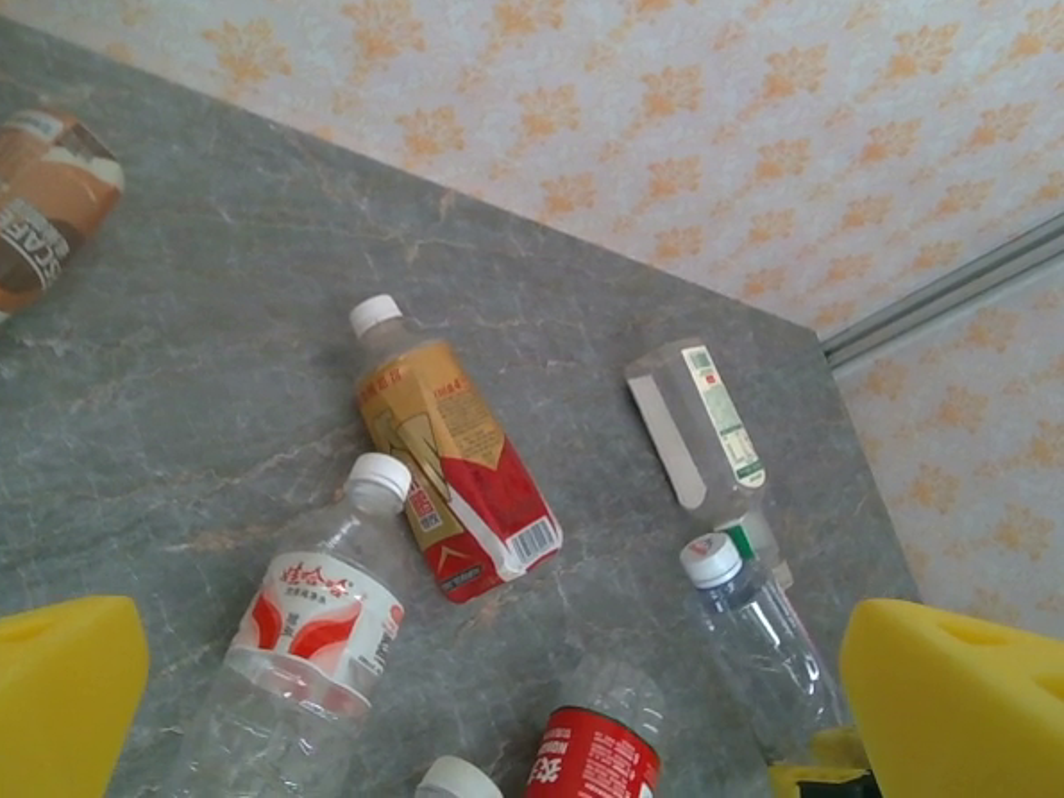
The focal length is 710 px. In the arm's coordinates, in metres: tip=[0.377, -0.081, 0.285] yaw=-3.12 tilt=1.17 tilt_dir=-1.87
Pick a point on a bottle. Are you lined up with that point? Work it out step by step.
Bottle: pixel (279, 721)
Where the gripper would land if it went straight down: (86, 777)
Error right in the image: about 0.056 m
Error up in the image: about 0.020 m
Image right, in the arm's axes = (cos(yaw), sin(yaw)) = (cos(-3.12), sin(-3.12)) = (-1.000, -0.022)
Image up, in the arm's axes = (-sin(yaw), cos(yaw)) = (0.022, -1.000)
Move = error right * image right + error up * image up = 0.056 * (-1.000, -0.022) + 0.020 * (0.022, -1.000) = (-0.056, -0.021) m
Target = tip + move = (0.377, -0.081) + (-0.056, -0.021) = (0.321, -0.102) m
Length of the move = sqrt((-0.056)^2 + (-0.021)^2) = 0.060 m
Lined up (within 0.02 m)? 0.060 >= 0.02, so no
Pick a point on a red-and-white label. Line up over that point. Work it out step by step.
Red-and-white label: pixel (592, 757)
Where the gripper would land if it went straight down: (86, 777)
Error right in the image: about 0.220 m
Error up in the image: about 0.016 m
Image right, in the arm's axes = (cos(yaw), sin(yaw)) = (cos(-3.12), sin(-3.12)) = (-1.000, -0.022)
Image up, in the arm's axes = (-sin(yaw), cos(yaw)) = (0.022, -1.000)
Move = error right * image right + error up * image up = 0.220 * (-1.000, -0.022) + 0.016 * (0.022, -1.000) = (-0.220, -0.021) m
Target = tip + move = (0.377, -0.081) + (-0.220, -0.021) = (0.157, -0.102) m
Length of the move = sqrt((-0.220)^2 + (-0.021)^2) = 0.221 m
Lined up before the move (within 0.02 m)? 0.221 >= 0.02, so no
